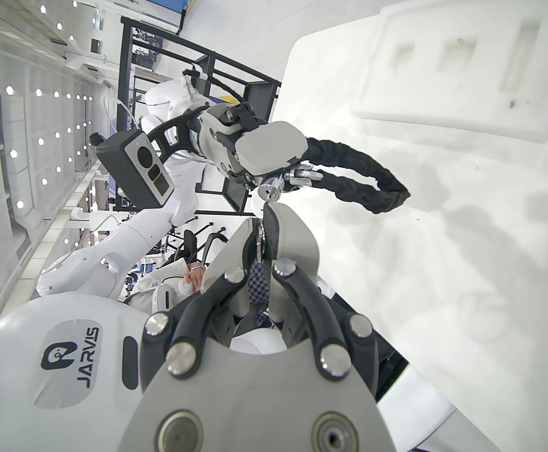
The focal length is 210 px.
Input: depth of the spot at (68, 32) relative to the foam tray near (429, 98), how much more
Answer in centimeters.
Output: 369.6
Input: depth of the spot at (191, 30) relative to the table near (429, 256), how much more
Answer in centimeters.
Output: 399.1
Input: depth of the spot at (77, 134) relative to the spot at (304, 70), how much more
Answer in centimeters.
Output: 439.1
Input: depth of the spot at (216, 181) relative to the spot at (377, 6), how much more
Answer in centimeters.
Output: 189.1
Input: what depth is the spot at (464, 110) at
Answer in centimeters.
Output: 26.6
